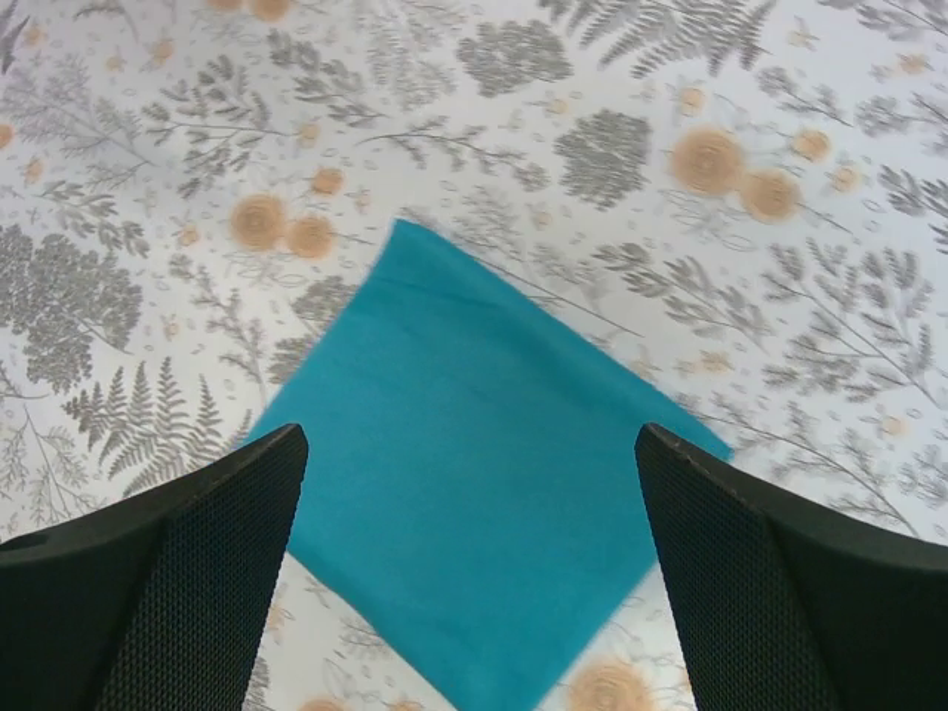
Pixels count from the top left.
Prompt: Should the jaws be shifted right to match up with the flowered table cover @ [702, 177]? Yes or no?
Response: yes

Prompt: how much further does the gripper need to advance to be level with the teal cloth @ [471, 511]
In meters, please. Number only.
Response: 0.066

Prompt: Compute the distance along the gripper's forward axis from the finger tips to the flowered table cover. In meters, please. Number only.
Response: 0.222

